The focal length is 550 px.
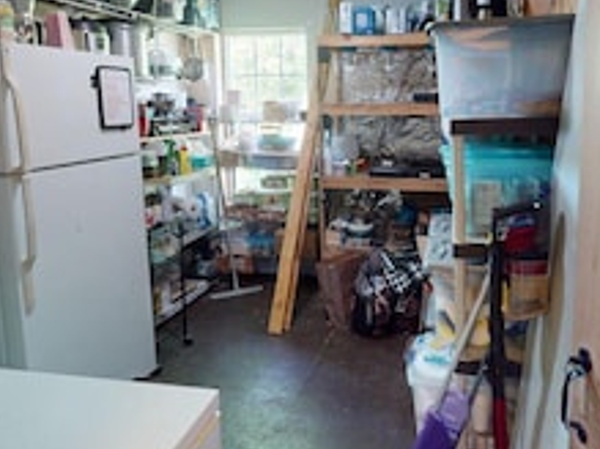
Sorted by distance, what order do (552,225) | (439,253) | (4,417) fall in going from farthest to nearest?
(439,253)
(552,225)
(4,417)

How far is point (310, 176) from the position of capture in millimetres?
3763

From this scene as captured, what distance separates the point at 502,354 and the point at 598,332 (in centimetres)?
73

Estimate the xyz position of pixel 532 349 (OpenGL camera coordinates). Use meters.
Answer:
(0.68, -0.34, -1.55)

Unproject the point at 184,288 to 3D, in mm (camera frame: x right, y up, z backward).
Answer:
(-645, -352, -3597)

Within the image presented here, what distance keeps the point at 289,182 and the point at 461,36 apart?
2872 millimetres

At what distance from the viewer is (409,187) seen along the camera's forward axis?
3.37 metres

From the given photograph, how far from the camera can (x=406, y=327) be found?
3.29 meters

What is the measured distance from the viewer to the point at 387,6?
349 centimetres

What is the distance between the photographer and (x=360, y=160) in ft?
12.0

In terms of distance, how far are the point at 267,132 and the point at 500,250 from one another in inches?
117

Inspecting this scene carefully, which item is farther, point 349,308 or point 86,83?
point 349,308

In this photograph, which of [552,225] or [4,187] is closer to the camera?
[552,225]

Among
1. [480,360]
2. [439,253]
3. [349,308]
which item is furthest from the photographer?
[349,308]

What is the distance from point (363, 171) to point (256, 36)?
1.41 metres

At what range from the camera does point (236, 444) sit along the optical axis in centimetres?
242

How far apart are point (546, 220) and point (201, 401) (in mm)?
975

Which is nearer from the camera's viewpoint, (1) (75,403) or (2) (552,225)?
(1) (75,403)

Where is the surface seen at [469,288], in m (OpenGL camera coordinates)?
(0.55, -0.19, -1.70)

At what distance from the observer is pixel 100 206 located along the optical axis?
2.54 meters

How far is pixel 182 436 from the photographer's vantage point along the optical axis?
83cm

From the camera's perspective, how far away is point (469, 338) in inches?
66.0

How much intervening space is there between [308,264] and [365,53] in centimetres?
157
